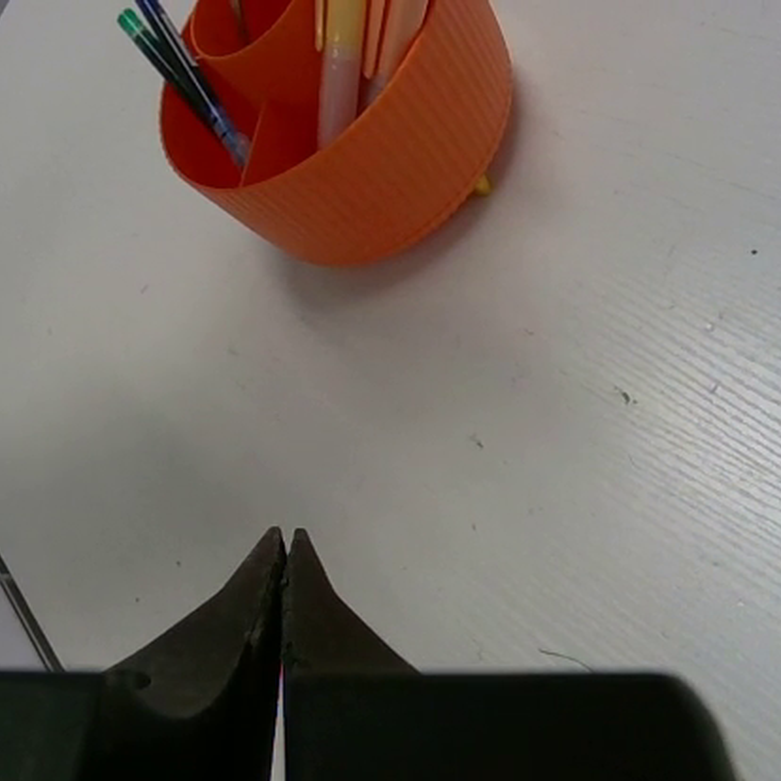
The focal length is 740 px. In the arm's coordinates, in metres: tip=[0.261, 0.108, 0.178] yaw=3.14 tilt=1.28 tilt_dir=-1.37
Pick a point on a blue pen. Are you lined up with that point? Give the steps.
Blue pen: at (234, 142)
Spot straight below the gripper: (547, 629)
Offset right in the image ≈ -0.095 m
Offset up in the image ≈ 0.216 m
Image right, in the arm's axes = (cos(yaw), sin(yaw)) = (cos(3.14), sin(3.14)) = (-1.000, 0.002)
Image up, in the arm's axes = (-sin(yaw), cos(yaw)) = (-0.002, -1.000)
Move = offset right × image right + offset up × image up = -0.095 × (-1.000, 0.002) + 0.216 × (-0.002, -1.000) = (0.095, -0.216) m
Goal = tip + move = (0.261, 0.108) + (0.095, -0.216) = (0.356, -0.108) m
Distance to move = √(0.095² + (-0.216)²) = 0.236 m
Lined up (within 0.02 m)? 0.236 ≥ 0.02, so no
